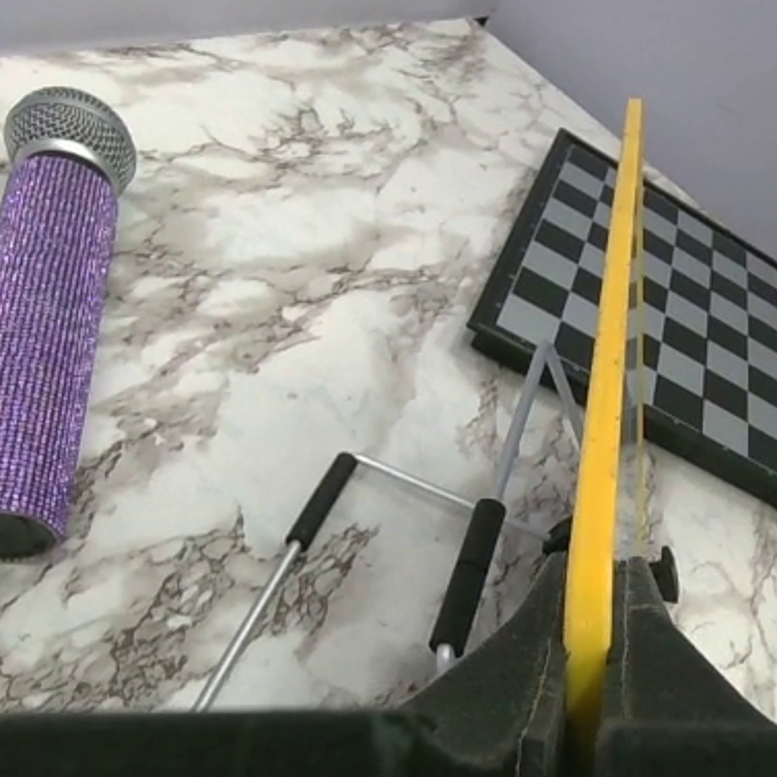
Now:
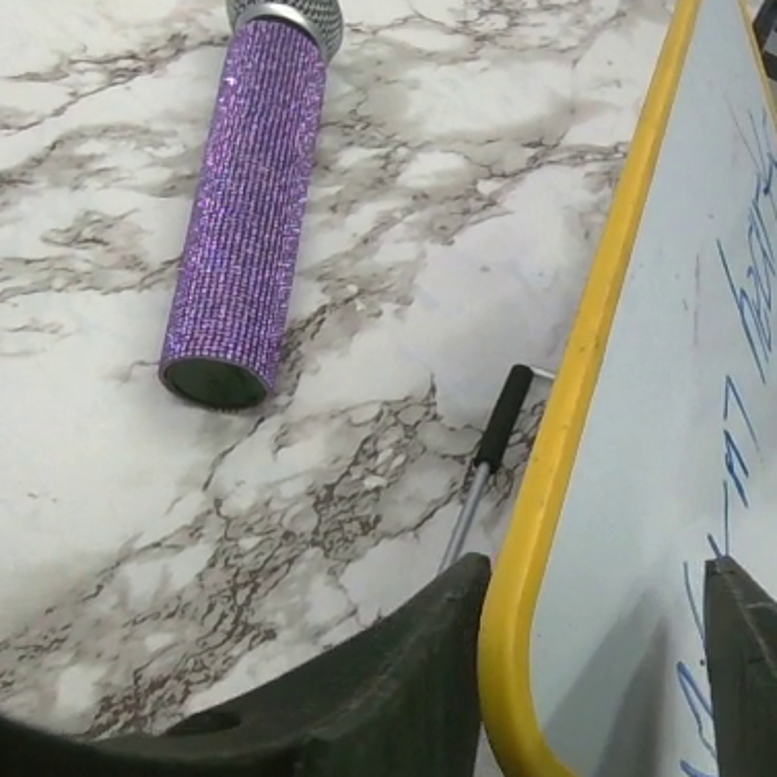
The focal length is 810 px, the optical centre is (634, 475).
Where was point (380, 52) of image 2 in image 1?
[176, 180]
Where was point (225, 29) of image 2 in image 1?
[2, 156]
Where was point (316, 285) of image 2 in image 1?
[110, 420]
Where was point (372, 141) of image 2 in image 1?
[169, 270]
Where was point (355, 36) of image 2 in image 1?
[149, 163]
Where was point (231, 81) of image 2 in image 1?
[12, 218]
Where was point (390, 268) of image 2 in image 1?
[191, 400]
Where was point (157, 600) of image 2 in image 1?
out of view
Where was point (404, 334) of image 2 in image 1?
[208, 466]
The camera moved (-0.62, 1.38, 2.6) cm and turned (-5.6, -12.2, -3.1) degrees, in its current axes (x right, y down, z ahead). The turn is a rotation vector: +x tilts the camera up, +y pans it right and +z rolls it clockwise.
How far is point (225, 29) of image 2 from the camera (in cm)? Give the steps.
Match in image 1: (2, 156)
Lens distortion: too large to triangulate
Depth by eye ~ 39.5 cm
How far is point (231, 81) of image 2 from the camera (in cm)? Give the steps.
Match in image 1: (12, 218)
Lens distortion: too large to triangulate
Depth by eye ~ 32.9 cm
